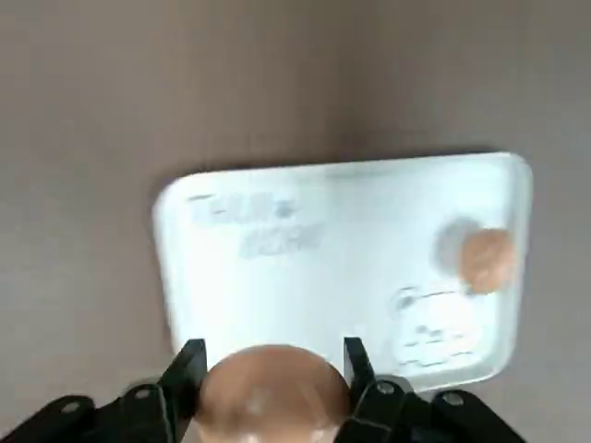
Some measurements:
the eggs near (274, 392) distance from viewpoint	12.6 cm.
Distance (pixel (259, 404), the egg already resting there near (487, 261))	24.9 cm.
measured distance the eggs near (274, 392) to the tray near (278, 268)	17.0 cm.
pixel (76, 225) z distance from camera	25.9 cm.
